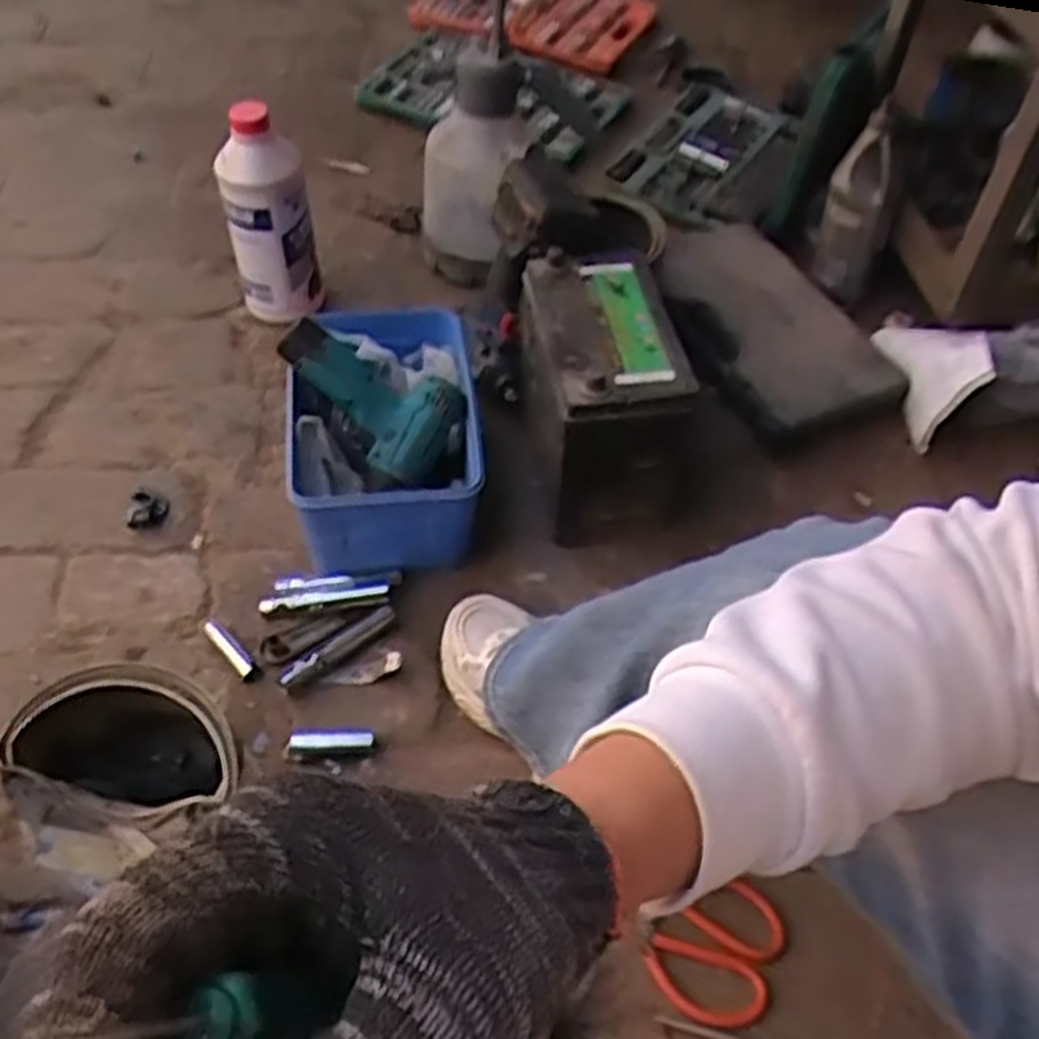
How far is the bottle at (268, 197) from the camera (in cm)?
102.2
